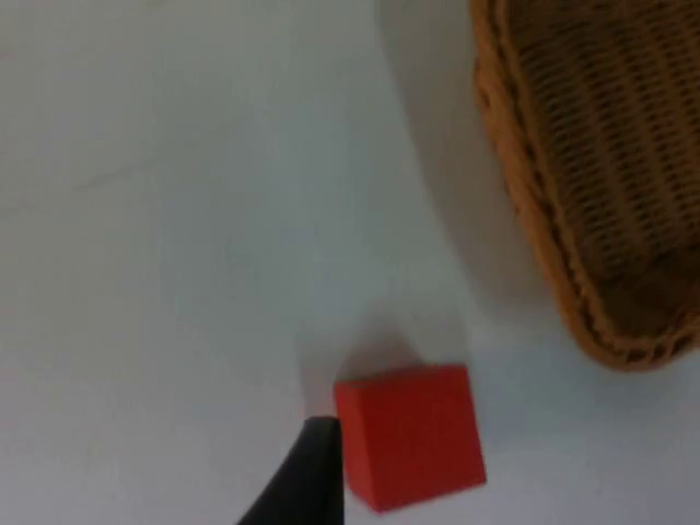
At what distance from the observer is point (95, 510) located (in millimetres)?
291

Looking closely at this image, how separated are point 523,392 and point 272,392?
129 mm

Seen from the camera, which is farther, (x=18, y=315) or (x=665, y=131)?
(x=665, y=131)

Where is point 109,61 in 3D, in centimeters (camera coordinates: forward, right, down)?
(32.4, -11.7, -10.2)

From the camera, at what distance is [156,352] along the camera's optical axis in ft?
1.007

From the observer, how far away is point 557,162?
1.138 ft

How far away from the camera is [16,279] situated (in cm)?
29.9

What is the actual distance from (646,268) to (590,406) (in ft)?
0.254

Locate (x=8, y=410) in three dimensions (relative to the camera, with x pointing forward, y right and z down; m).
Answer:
(0.289, -0.148, 0.058)

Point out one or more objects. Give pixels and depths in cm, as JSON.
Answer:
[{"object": "cube", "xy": [410, 435], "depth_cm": 27.8}]

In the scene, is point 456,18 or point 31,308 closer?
point 31,308

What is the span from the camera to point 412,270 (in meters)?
0.343

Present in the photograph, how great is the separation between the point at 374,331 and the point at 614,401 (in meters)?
0.136

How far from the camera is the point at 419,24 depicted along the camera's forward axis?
36.5 centimetres

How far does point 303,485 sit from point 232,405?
198 mm

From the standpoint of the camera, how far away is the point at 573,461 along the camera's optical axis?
348 mm

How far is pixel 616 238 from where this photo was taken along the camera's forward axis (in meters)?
0.350
